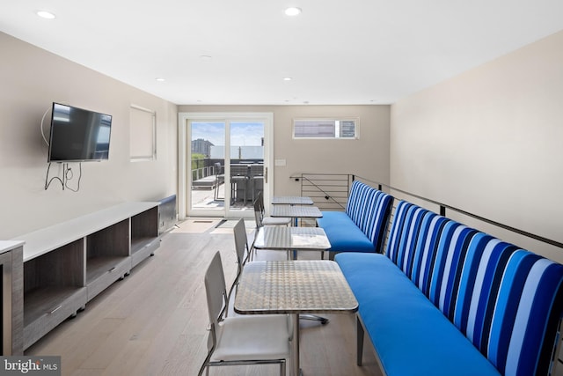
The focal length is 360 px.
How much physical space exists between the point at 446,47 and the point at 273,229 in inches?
85.5

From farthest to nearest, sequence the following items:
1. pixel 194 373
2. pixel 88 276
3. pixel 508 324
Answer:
1. pixel 88 276
2. pixel 194 373
3. pixel 508 324

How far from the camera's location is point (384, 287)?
2172mm

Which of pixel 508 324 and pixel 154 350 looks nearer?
pixel 508 324

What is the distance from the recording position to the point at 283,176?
22.0 feet

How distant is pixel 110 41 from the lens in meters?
2.99

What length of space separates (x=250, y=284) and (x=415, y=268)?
1212 mm

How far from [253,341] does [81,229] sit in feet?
7.00

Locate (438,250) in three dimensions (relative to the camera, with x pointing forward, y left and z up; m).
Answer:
(2.11, -0.92, -0.37)

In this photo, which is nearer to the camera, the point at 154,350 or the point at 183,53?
the point at 154,350

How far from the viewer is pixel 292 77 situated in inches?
169

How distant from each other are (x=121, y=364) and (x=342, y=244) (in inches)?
77.1

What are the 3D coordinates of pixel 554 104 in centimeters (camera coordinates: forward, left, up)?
(271, -207, 63)

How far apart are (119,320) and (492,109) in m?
3.81

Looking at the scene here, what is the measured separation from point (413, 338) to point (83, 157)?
3.21 meters

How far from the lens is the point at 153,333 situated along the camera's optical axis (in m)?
2.55

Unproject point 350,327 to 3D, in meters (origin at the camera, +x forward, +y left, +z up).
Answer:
(2.67, -0.51, -1.04)

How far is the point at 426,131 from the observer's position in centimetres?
502

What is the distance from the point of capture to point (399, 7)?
229cm

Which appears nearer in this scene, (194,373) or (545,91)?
(194,373)

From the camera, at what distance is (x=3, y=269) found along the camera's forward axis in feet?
6.63

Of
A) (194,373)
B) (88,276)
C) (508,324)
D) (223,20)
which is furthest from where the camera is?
(88,276)
